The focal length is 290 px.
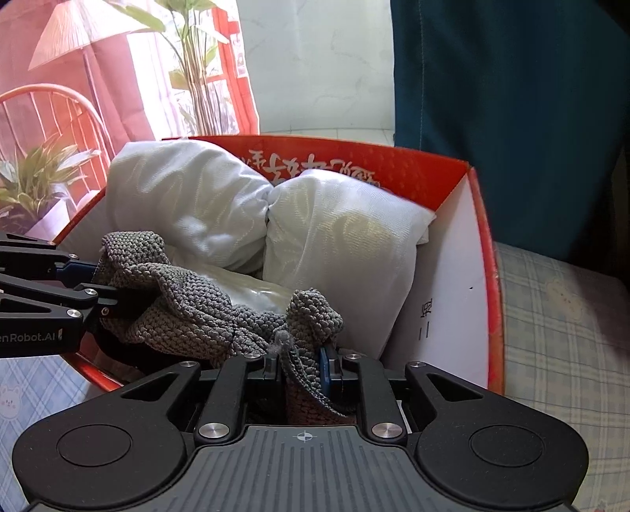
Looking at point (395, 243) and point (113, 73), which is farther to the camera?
point (113, 73)

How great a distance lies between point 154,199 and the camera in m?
0.196

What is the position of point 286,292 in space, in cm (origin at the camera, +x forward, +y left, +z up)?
(18.3, 0.9, -1.1)

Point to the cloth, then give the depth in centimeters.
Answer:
(189,299), 14.2 centimeters

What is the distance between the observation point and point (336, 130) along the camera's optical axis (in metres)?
1.757

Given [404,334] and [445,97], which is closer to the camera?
[404,334]

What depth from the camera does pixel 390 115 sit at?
5.404 feet

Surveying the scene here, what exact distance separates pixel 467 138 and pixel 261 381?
0.326m

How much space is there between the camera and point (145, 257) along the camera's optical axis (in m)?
0.157

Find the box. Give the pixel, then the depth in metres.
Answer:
(492, 276), 0.125 metres

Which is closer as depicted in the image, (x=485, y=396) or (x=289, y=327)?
(x=485, y=396)

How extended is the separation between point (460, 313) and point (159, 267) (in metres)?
0.164

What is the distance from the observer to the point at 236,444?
0.172 feet

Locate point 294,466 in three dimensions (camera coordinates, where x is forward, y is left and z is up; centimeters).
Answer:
(4.7, 0.1, -3.6)

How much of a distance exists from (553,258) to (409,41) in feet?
1.082

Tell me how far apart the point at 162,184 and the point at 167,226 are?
34 millimetres

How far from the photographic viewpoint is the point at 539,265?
0.287 m

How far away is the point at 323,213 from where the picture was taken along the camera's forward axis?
0.181 m

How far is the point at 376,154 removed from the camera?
215 millimetres
